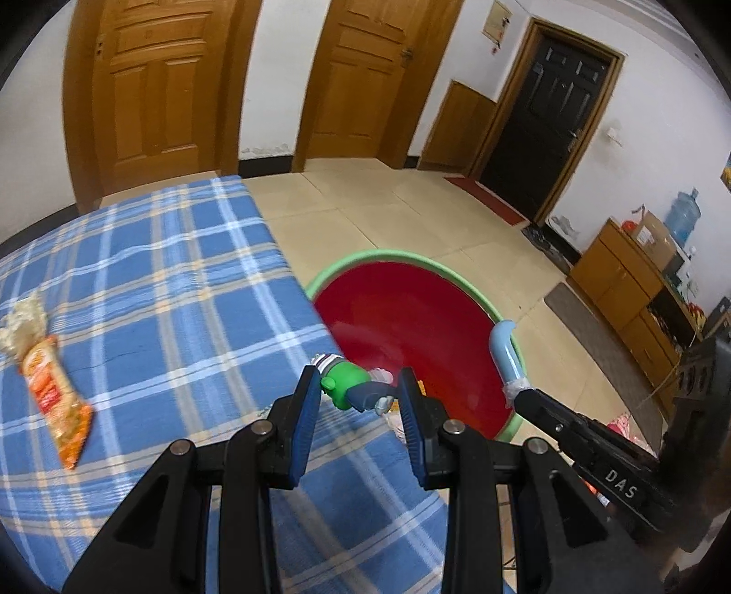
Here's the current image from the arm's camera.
What is the true 3D distance from the point at (539, 271) to the point at (275, 148)? 1.83 m
I'd like to know the distance between the point at (238, 143) and the point at (141, 269). 1.41 m
How far from the camera would you say the point at (238, 143) is? 1.24 m
How much distance separates the camera from the point at (234, 169)? 1.35 m
What's the distance from my viewpoint to the point at (505, 157)? 2.22 m
Which object has the greater depth, the point at (141, 269) or the point at (539, 271)? The point at (539, 271)
Depth to the point at (275, 148), please. 1.40 m
How far off is the point at (424, 255) from whoever took this picture? 1.33 m
